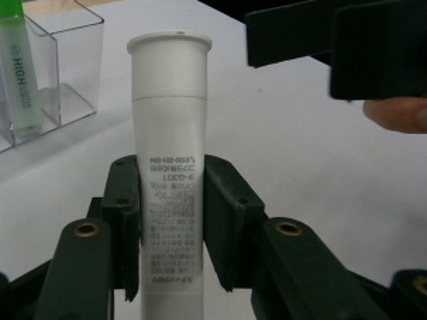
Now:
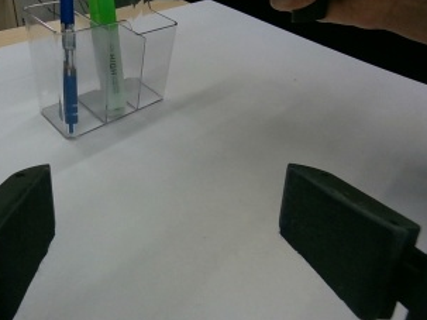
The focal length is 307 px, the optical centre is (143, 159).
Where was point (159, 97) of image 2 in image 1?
[93, 110]
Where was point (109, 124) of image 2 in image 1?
[19, 147]
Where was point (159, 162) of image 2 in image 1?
[74, 201]
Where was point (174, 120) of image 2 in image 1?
[105, 141]
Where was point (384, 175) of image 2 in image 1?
[351, 216]
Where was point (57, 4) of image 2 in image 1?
out of view
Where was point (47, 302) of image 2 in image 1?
out of view
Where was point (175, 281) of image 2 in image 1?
out of view
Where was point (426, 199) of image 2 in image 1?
[398, 249]
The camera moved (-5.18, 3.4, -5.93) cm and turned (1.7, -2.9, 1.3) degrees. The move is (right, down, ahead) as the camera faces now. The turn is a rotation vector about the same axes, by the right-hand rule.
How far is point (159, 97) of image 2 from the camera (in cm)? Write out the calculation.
In image 1: (93, 110)
Lens distortion: small
Without the rotation = (93, 110) rotated by (-1.7, 2.9, -1.3) degrees = (108, 121)
Disparity in x = 108 - 159 = -51 px
Pixels from centre = 108 - 143 = -35 px
Depth = (focal length × move right - pixels from centre × move ahead) / disparity = (307 × (-5.18) - (-35) × (-5.93)) / (-51) = (-1590.26 - 207.55) / (-51) = -1797.81 / (-51) = 35.3 cm
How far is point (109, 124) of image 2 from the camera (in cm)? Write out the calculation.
In image 1: (19, 147)
Lens distortion: small
Without the rotation = (19, 147) rotated by (-1.7, 2.9, -1.3) degrees = (37, 159)
Disparity in x = 37 - 109 = -72 px
Pixels from centre = 37 - 143 = -106 px
Depth = (focal length × move right - pixels from centre × move ahead) / disparity = (307 × (-5.18) - (-106) × (-5.93)) / (-72) = (-1590.26 - 628.58) / (-72) = -2218.84 / (-72) = 30.8 cm
